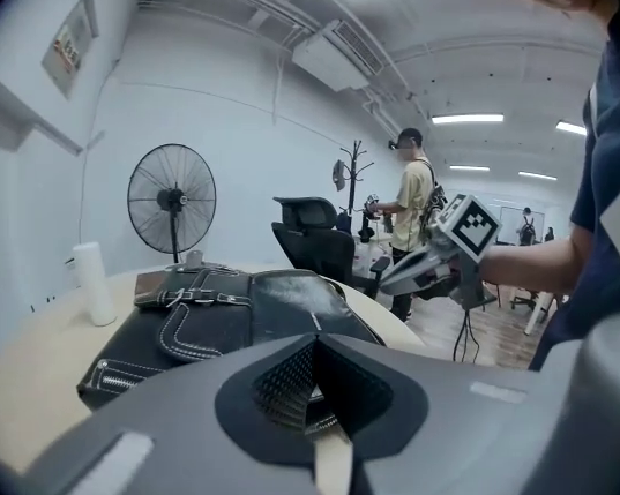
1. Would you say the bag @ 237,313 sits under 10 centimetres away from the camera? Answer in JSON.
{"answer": false}
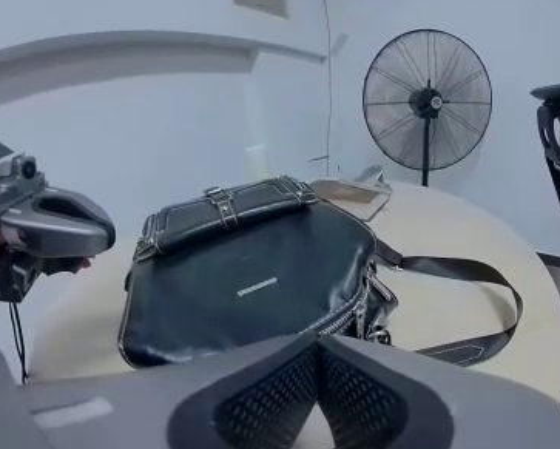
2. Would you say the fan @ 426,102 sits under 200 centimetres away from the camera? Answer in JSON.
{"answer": true}
